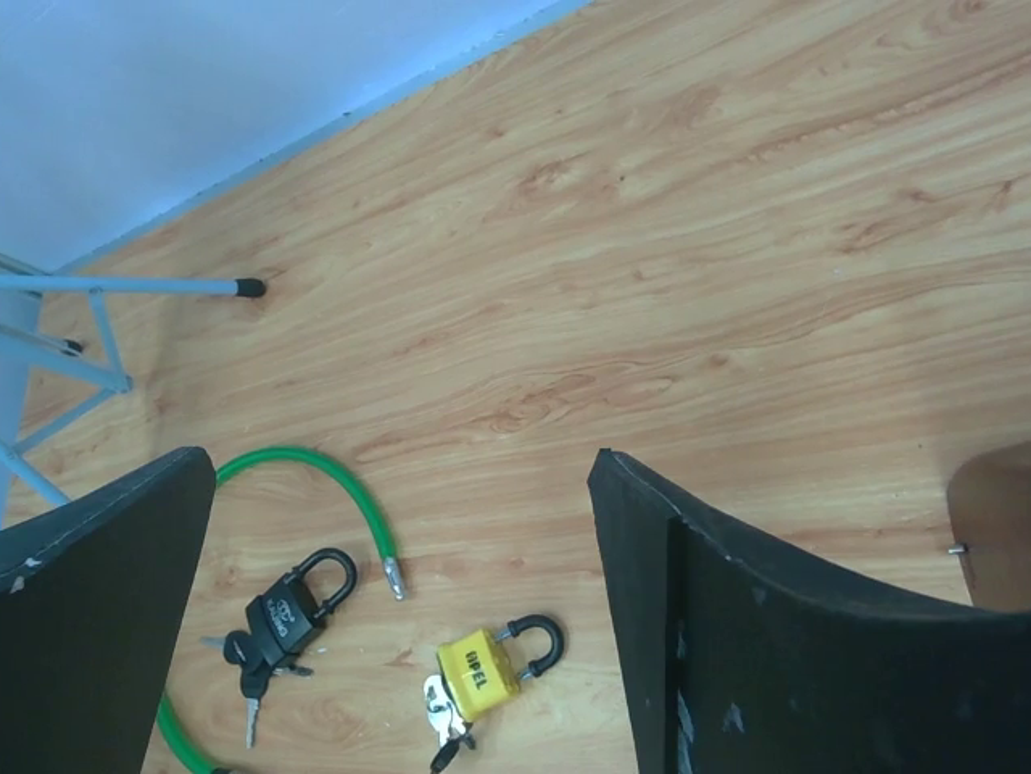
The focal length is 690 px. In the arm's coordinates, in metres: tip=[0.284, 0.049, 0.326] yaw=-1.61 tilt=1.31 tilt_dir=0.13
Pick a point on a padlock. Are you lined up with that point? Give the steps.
Padlock: at (476, 684)
Spot straight below the gripper: (709, 586)
Error right in the picture: about -0.139 m
Error up in the picture: about -0.052 m
Picture right, in the arm's axes = (cos(yaw), sin(yaw)) = (cos(-1.61), sin(-1.61)) = (-0.039, -0.999)
Picture up, in the arm's axes = (-sin(yaw), cos(yaw)) = (0.999, -0.039)
Move = error right * picture right + error up * picture up = -0.139 * (-0.039, -0.999) + (-0.052) * (0.999, -0.039) = (-0.047, 0.141) m
New position = tip + move = (0.284, 0.049) + (-0.047, 0.141) = (0.237, 0.190) m
Length of the move = sqrt((-0.047)^2 + 0.141^2) = 0.149 m
Lined up (within 0.02 m)? 0.149 >= 0.02, so no
